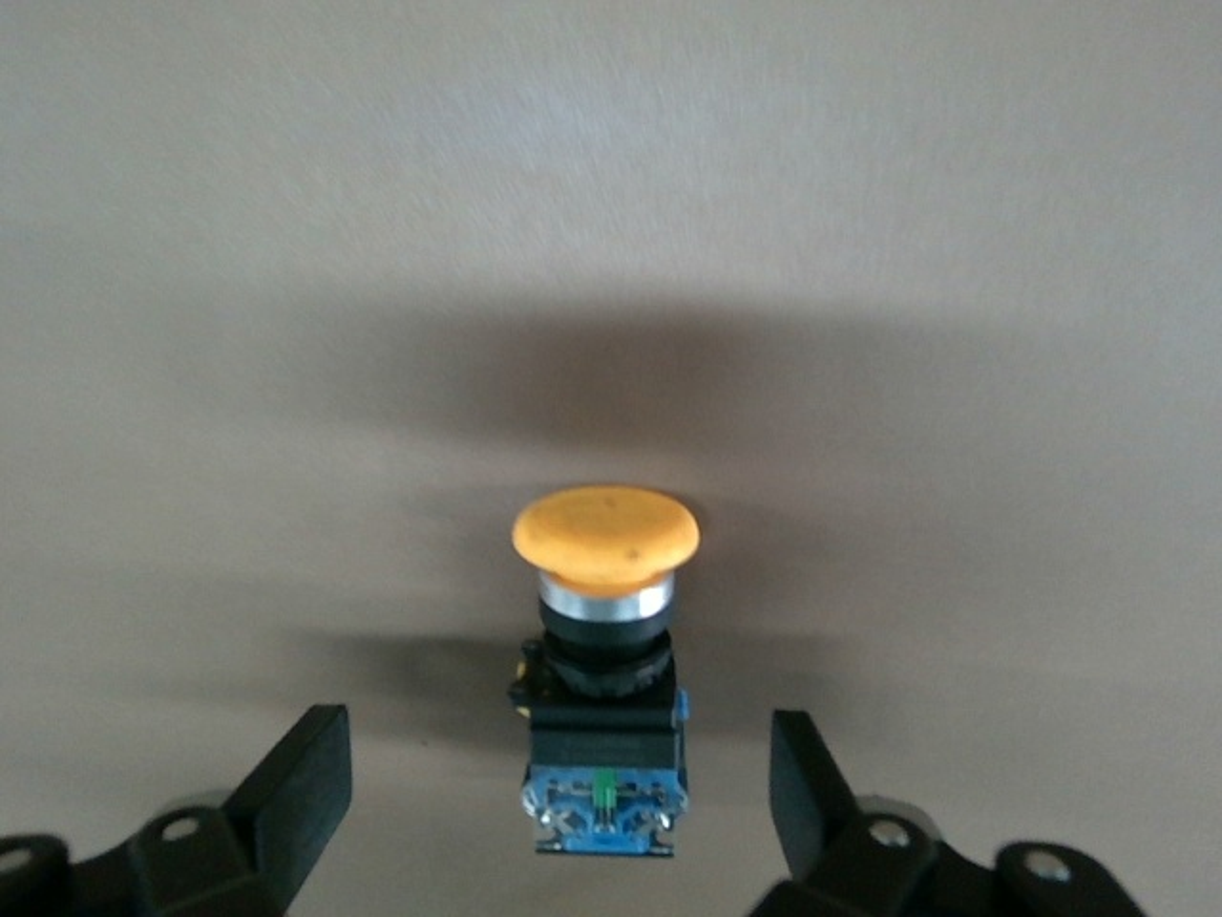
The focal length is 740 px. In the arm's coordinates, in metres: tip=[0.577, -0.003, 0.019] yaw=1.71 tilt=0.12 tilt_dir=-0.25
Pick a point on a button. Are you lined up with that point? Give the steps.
Button: pixel (604, 660)
Spot straight below the gripper: (567, 730)
Error right in the picture: about 0.009 m
Error up in the picture: about 0.019 m
Picture right, in the arm's axes = (cos(yaw), sin(yaw)) = (cos(1.71), sin(1.71)) = (-0.139, 0.990)
Picture up, in the arm's axes = (-sin(yaw), cos(yaw)) = (-0.990, -0.139)
Move = error right * picture right + error up * picture up = 0.009 * (-0.139, 0.990) + 0.019 * (-0.990, -0.139) = (-0.020, 0.006) m
Goal = tip + move = (0.577, -0.003) + (-0.020, 0.006) = (0.557, 0.003) m
Length of the move = sqrt((-0.020)^2 + 0.006^2) = 0.021 m
Lined up (within 0.02 m)? 0.021 >= 0.02, so no
